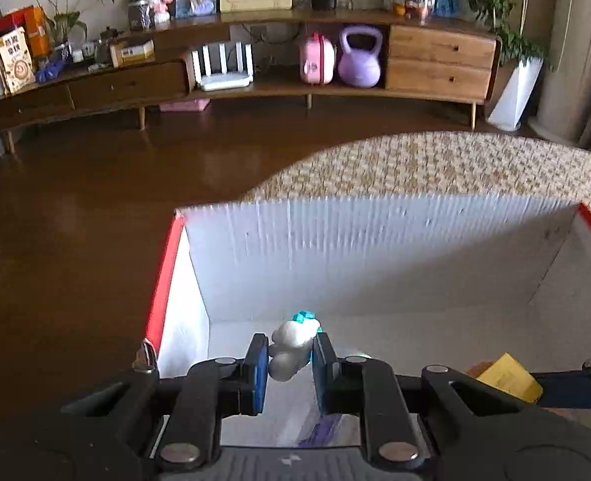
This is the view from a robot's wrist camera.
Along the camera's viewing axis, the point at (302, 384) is 9.3 in out.
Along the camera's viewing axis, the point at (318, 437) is 7.9 in out.
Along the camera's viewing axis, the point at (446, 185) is 16.3 in out.
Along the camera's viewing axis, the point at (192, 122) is 66.0 in out.
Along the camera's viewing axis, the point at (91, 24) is 58.7 in out.
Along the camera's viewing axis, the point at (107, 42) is 51.6 in out.
